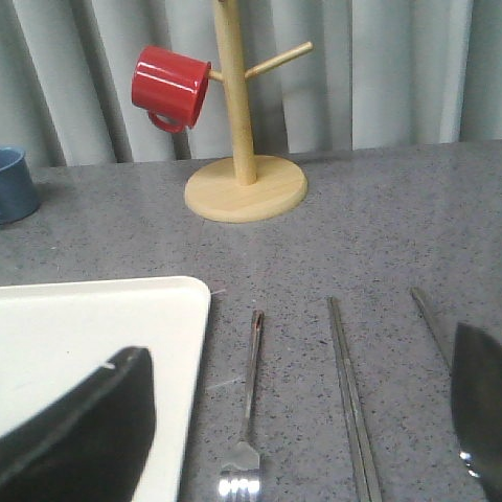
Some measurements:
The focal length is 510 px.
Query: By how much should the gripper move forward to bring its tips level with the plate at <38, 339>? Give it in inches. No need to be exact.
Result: Estimated 11 inches.
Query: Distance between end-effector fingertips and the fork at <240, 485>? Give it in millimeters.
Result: Close to 242 millimeters.
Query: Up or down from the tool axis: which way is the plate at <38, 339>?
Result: Shift down.
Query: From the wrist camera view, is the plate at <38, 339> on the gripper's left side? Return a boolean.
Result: True
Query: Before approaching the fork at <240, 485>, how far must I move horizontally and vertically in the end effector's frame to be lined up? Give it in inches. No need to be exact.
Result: Move 2 inches to the left and 7 inches down.
